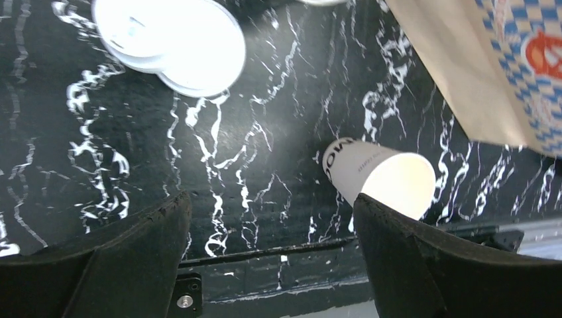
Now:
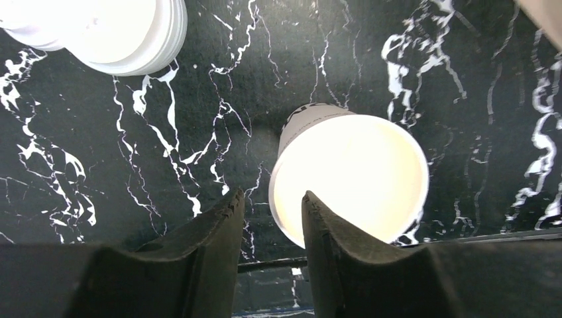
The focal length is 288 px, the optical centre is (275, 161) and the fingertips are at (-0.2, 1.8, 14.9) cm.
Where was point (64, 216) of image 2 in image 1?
[96, 210]
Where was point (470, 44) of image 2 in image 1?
[410, 103]
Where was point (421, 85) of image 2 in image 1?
[382, 125]
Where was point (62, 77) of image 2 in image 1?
[132, 90]
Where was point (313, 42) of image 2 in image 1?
[323, 89]
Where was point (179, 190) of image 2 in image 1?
[207, 189]
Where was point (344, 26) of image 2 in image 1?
[344, 82]
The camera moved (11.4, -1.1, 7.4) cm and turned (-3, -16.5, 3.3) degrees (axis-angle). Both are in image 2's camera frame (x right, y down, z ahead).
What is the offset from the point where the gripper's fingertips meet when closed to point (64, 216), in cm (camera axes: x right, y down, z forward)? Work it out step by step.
In image 1: (96, 210)
Lens distortion: small
With the camera's turn undone = (96, 210) rotated by (3, 16.5, -3.3) degrees = (199, 196)
Shift in x = 199 - 64 = 135 px
Pixels from centre = 199 - 275 = -76 px
Depth = (focal length · move right - pixels from centre · move ahead) / shift = (288 · 11.4 - (-76) · 7.4) / 135 = (3283.2 - (-562.4)) / 135 = 3845.6 / 135 = 28.5 cm
Right of the camera ≈ -21.3 cm
Down from the camera ≈ 5.5 cm
Offset = (right, down, depth) - fingertips = (-21.3, 5.5, 28.5) - (-0.2, 1.8, 14.9) = (-21.1, 3.7, 13.6) cm
Between the fingers? no
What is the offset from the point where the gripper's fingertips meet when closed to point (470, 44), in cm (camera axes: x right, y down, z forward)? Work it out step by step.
In image 1: (410, 103)
Lens distortion: small
With the camera's turn undone = (410, 103) rotated by (3, 16.5, -3.3) degrees = (529, 61)
Shift in x = 529 - 470 = 59 px
Pixels from centre = 529 - 275 = 254 px
Depth = (focal length · move right - pixels from centre · move ahead) / shift = (288 · 11.4 - 254 · 7.4) / 59 = (3283.2 - 1879.6) / 59 = 1403.6 / 59 = 23.8 cm
Right of the camera ≈ 16.4 cm
Down from the camera ≈ -9.9 cm
Offset = (right, down, depth) - fingertips = (16.4, -9.9, 23.8) - (-0.2, 1.8, 14.9) = (16.6, -11.7, 8.9) cm
Between the fingers? no
